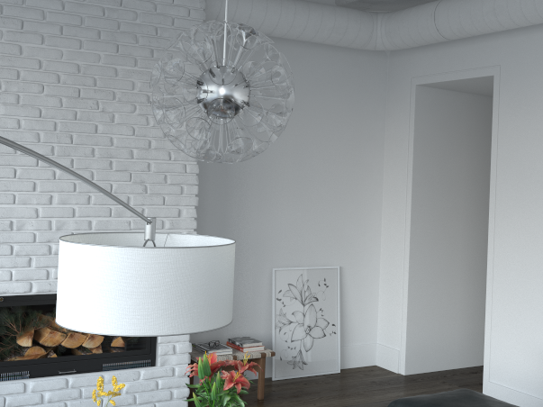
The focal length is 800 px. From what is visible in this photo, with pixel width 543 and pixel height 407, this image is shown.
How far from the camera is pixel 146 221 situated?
6.57ft

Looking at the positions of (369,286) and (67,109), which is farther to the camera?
(369,286)

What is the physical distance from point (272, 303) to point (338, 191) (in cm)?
110

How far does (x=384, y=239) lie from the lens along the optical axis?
6982 mm

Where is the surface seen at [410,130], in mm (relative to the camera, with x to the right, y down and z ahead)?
(1174, -620, 6674)

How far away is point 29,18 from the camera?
4991 mm

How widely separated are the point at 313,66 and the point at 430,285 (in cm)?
212

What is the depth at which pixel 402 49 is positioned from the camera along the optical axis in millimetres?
6332

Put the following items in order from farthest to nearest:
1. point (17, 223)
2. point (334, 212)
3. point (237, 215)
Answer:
point (334, 212)
point (237, 215)
point (17, 223)

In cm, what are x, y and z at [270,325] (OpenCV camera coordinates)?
(0, 98, 655)

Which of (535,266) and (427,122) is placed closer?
(535,266)

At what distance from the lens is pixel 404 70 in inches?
265

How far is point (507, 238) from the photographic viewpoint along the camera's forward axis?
5641 mm

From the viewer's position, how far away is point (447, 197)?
684cm

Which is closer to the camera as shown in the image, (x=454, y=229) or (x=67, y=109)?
(x=67, y=109)

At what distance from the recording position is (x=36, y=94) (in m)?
5.04

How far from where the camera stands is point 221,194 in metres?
6.28

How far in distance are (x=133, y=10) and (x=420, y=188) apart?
9.26ft

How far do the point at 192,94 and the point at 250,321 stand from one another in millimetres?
3830

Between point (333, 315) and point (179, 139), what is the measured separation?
13.2ft

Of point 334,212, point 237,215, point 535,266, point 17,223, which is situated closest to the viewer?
point 17,223

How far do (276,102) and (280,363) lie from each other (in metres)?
2.10

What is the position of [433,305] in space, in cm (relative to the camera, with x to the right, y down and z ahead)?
(139, 88, 682)
